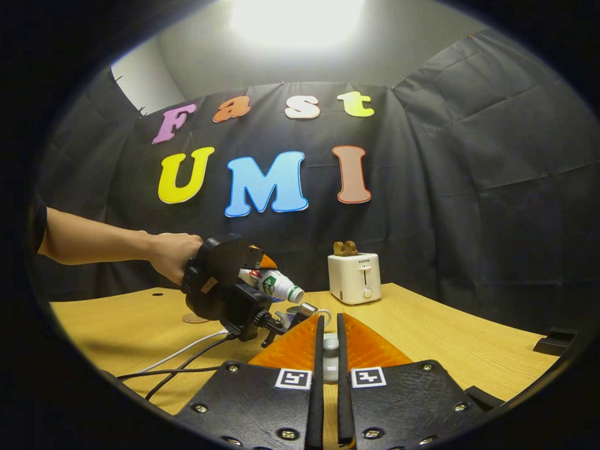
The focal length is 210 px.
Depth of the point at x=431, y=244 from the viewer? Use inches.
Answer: It's roughly 24.8 inches from the lens.
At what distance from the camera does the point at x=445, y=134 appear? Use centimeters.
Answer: 57.3 centimeters, roughly.
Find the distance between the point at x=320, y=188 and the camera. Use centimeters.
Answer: It's 83.6 centimeters away.
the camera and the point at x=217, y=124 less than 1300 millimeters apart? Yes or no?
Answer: Yes.
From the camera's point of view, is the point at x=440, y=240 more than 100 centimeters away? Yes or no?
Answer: No.
